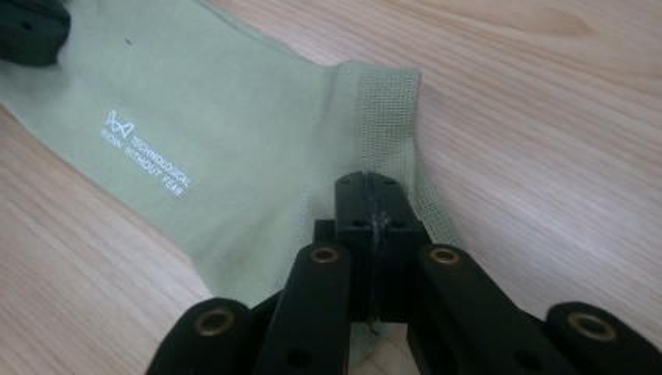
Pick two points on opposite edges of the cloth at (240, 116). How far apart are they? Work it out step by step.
True size ≈ 9.1 cm
Opposite edges: (195, 265), (266, 36)
Size in pixels = √((266 - 195)² + (265 - 36)²) = 240 px
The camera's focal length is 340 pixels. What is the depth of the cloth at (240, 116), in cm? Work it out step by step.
Distance = focal length × true size / size in pixels = 340 × 9.1 / 240 = 12.9 cm
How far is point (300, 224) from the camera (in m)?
0.096
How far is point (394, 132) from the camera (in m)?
0.101
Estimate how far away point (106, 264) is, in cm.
12.0
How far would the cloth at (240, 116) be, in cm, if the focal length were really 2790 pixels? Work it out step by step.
Distance = focal length × true size / size in pixels = 2790 × 9.1 / 240 = 105.8 cm
